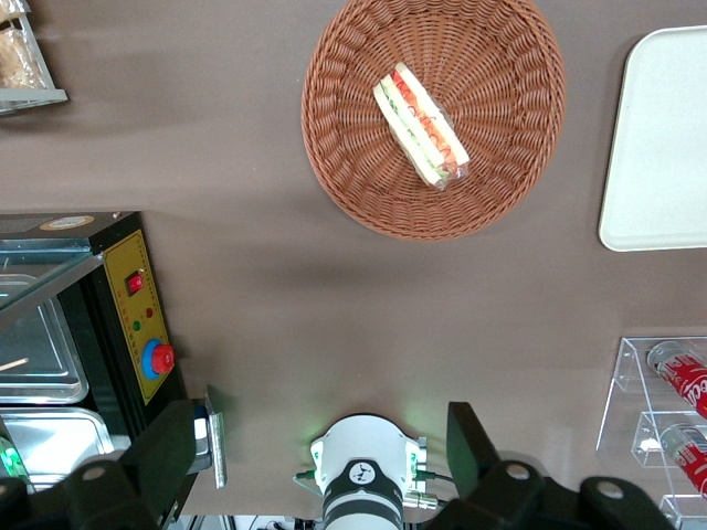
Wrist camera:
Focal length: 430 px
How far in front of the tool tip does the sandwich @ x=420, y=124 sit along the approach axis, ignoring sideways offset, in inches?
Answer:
Something like 12.5 in.
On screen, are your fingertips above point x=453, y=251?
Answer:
No.
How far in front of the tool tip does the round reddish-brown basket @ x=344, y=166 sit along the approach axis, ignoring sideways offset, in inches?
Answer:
Something like 15.7 in.
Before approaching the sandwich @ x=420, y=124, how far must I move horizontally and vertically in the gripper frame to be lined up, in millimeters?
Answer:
It's 81 mm right and 156 mm up.
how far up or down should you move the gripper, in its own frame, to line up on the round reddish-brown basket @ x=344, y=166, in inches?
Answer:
Move the gripper 4.7 in up.
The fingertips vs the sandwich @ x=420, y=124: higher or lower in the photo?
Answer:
In the photo, the fingertips appear lower than the sandwich @ x=420, y=124.
